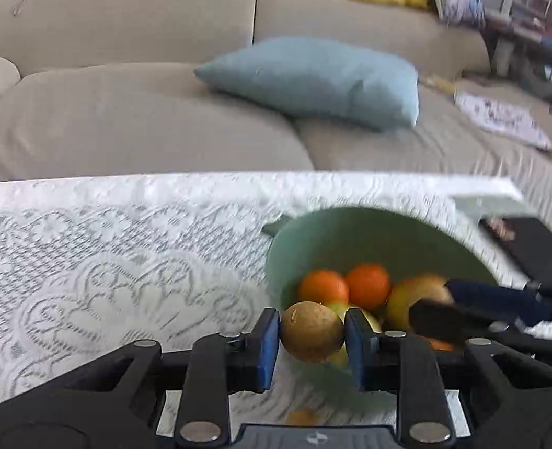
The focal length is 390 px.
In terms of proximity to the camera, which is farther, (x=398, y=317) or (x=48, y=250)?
(x=48, y=250)

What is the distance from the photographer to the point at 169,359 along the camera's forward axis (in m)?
0.098

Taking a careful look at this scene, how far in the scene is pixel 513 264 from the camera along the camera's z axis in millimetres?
447

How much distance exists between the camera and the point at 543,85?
1289 mm

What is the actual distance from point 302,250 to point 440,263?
13.1 cm

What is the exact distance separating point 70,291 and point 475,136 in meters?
0.878

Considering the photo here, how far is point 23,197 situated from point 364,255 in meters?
0.432

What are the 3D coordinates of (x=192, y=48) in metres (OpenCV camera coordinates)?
(-0.263, -0.528, 1.080)

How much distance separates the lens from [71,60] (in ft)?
3.249

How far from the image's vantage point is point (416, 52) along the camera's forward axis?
126.0 centimetres

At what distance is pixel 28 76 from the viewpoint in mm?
912

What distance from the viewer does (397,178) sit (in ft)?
1.979

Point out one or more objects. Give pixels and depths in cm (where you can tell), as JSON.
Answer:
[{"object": "green bowl", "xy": [314, 237], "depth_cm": 34.2}, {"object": "yellowish apple", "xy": [408, 291], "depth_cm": 31.5}, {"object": "light blue cushion", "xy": [320, 80], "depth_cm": 70.4}, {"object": "dark flat case", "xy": [531, 243], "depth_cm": 47.5}, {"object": "small brown round fruit", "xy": [313, 332], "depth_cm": 14.5}, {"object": "lace-covered tabletop", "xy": [53, 253]}]

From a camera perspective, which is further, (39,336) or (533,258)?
(533,258)

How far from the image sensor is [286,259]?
31.7 cm

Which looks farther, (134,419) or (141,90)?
(141,90)

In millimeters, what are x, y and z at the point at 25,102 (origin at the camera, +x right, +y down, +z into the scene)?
(-547, -258, 688)

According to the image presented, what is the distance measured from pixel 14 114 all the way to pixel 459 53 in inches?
58.28
